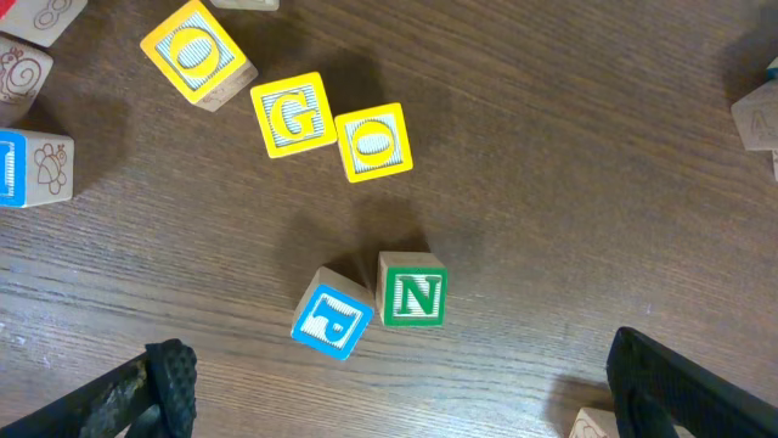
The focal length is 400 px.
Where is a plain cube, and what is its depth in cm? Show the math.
Position in the image: (37, 152)
Edge pixels: (37, 133), (37, 205)
Size in pixels = 205 - 133 = 72 px
Actual size ≈ 3.0 cm
Distance from the camera = focal length · actual size / size in pixels = 400 · 3.0 / 72 = 16.7 cm
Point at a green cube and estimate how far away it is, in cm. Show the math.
Position in the image: (411, 291)
Edge pixels: (378, 288), (446, 288)
Size in pixels = 446 - 378 = 68 px
Actual size ≈ 3.3 cm
Distance from the camera = focal length · actual size / size in pixels = 400 · 3.3 / 68 = 19.4 cm
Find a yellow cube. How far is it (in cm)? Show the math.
Position in the image: (373, 144)
Edge pixels: (366, 110), (381, 176)
Size in pixels = √((381 - 366)² + (176 - 110)²) = 68 px
Actual size ≈ 3.0 cm
Distance from the camera = focal length · actual size / size in pixels = 400 · 3.0 / 68 = 17.6 cm
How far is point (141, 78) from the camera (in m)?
0.18
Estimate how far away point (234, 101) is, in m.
0.19
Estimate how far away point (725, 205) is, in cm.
24.1
